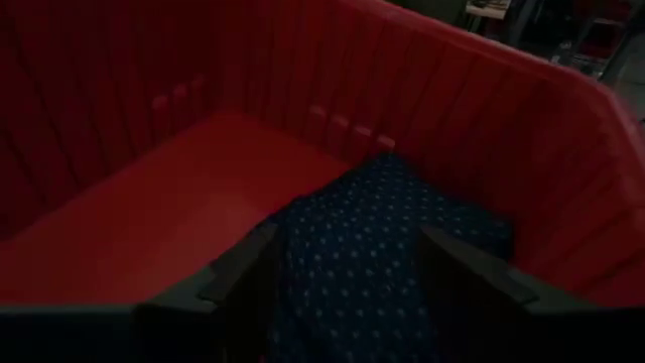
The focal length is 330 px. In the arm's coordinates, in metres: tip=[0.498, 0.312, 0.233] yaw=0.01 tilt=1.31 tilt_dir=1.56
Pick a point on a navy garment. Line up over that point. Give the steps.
Navy garment: at (383, 263)
Going straight down, the gripper lands: below the image
Offset right in the image ≈ 0.045 m
Offset up in the image ≈ 0.098 m
Image right, in the arm's axes = (cos(yaw), sin(yaw)) = (cos(0.01), sin(0.01)) = (1.000, 0.010)
Image up, in the arm's axes = (-sin(yaw), cos(yaw)) = (-0.010, 1.000)
Move = offset right × image right + offset up × image up = 0.045 × (1.000, 0.010) + 0.098 × (-0.010, 1.000) = (0.044, 0.098) m
Goal = tip + move = (0.498, 0.312) + (0.044, 0.098) = (0.542, 0.410) m
Length of the move = √(0.044² + 0.098²) = 0.107 m
Lined up before the move (within 0.02 m)? 0.107 ≥ 0.02, so no
